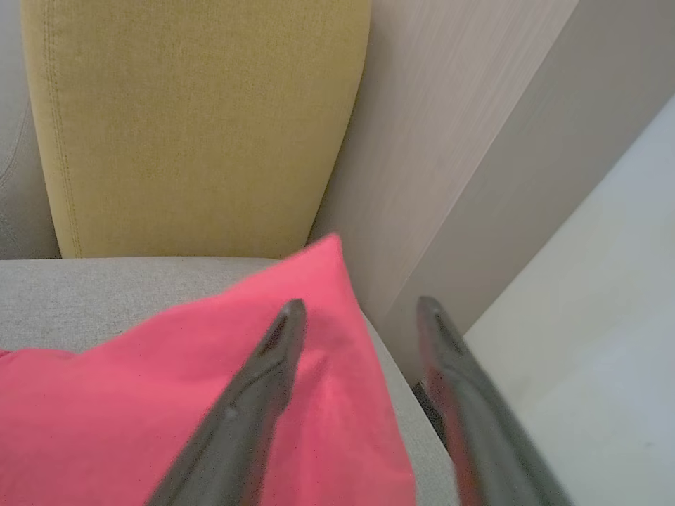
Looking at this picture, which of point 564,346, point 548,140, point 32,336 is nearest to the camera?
point 32,336

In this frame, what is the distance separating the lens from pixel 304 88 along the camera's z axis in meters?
0.357

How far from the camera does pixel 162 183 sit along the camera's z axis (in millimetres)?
366

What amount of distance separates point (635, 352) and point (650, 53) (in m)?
0.267

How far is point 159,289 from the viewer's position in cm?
30.2

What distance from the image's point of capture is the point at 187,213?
39.8 centimetres

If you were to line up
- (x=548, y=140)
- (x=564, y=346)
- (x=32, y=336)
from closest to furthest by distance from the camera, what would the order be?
1. (x=32, y=336)
2. (x=548, y=140)
3. (x=564, y=346)

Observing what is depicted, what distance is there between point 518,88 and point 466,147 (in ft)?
0.191

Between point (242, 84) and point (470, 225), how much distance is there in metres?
0.251

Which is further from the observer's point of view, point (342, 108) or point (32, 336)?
point (342, 108)

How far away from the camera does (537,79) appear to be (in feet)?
0.850

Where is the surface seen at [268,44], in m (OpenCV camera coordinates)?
(-0.061, -0.183, 0.321)

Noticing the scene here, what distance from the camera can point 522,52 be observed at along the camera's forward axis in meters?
0.262

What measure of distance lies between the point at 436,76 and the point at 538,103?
106 millimetres

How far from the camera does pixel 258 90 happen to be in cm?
34.0

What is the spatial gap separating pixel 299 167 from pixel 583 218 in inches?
12.27

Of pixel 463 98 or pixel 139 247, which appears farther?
pixel 139 247

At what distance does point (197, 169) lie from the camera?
36.8 cm

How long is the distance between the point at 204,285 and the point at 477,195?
0.265 m

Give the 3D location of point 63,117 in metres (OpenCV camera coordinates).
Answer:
(-0.234, -0.116, 0.310)

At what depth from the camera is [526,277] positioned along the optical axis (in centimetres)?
39.5

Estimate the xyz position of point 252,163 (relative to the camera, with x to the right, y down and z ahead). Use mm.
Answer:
(-92, -96, 387)
